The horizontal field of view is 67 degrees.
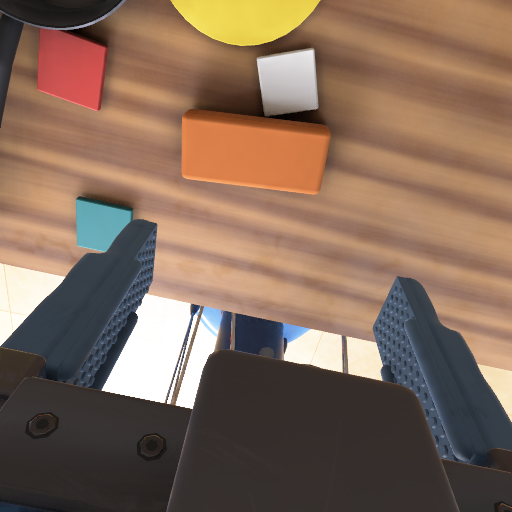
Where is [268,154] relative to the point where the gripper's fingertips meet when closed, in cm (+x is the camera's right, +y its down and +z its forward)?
(0.5, -9.8, 18.4)

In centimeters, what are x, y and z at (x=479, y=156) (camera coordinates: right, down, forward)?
(20.6, -9.1, 35.8)

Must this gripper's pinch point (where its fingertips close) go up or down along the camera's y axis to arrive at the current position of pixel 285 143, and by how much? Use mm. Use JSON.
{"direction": "up", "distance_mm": 106}

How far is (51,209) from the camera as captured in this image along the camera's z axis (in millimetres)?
415

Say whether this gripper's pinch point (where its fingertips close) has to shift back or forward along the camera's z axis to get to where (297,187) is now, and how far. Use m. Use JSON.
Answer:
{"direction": "forward", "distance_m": 0.198}

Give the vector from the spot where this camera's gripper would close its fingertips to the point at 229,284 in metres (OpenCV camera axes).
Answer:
(-0.037, 0.024, 0.290)

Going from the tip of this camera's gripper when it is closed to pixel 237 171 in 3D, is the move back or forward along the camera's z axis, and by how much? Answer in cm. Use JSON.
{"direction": "forward", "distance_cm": 19.4}

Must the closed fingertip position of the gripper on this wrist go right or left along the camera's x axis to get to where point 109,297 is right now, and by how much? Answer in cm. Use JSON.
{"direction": "left", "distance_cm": 4.6}

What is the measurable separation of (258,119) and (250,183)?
5.6 cm

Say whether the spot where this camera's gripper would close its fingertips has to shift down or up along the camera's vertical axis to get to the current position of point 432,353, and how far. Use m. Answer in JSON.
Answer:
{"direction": "down", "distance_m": 0.020}

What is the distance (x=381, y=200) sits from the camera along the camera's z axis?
1.264 feet

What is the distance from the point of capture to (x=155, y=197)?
0.400 metres

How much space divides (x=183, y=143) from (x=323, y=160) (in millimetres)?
124

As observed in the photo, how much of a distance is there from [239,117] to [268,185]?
0.210ft

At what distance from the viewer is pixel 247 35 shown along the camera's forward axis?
319mm

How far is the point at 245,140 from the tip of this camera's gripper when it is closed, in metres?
0.211

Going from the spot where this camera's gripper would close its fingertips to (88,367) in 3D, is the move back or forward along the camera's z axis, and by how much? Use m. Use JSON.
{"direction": "back", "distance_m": 0.054}

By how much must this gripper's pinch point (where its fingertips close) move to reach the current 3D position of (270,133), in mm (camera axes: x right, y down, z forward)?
(6, -114, 175)

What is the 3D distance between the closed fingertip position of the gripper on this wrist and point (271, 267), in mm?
275

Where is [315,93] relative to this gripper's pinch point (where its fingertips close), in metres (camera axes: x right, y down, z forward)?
(0.045, -0.148, 0.176)
